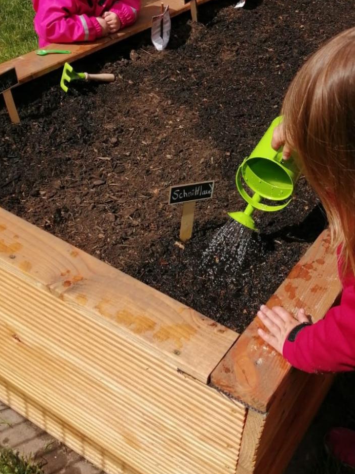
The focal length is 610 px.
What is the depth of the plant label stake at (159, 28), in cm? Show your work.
Opposite edges: (165, 6), (161, 51)
Real span ≈ 22.3 cm
Apparent span = √((165 − 161)² + (51 − 6)²) = 45 px
Distance from the camera = focal length × real span ÷ apparent span = 610 × 22.3 ÷ 45 = 302.3 cm
